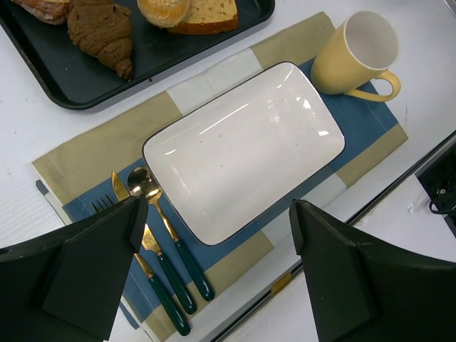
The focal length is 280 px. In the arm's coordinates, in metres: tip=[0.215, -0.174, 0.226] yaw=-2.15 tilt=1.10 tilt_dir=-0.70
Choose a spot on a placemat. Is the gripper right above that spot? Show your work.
Placemat: at (93, 142)
Spot straight below the gripper: (186, 219)
Gap right in the image ~ -0.114 m
Gap up in the image ~ 0.090 m
Image right, in the arm's axes = (cos(yaw), sin(yaw)) = (cos(-2.15), sin(-2.15)) = (-0.547, -0.837)
Image up, in the arm's axes = (-sin(yaw), cos(yaw)) = (0.837, -0.547)
Move = gap right * image right + gap up * image up = -0.114 * (-0.547, -0.837) + 0.090 * (0.837, -0.547) = (0.138, 0.046) m
New position = tip + move = (0.215, -0.174) + (0.138, 0.046) = (0.353, -0.128) m
Distance to move = sqrt(0.138**2 + 0.046**2) = 0.145 m
Lined up (within 0.02 m)? 0.145 >= 0.02, so no
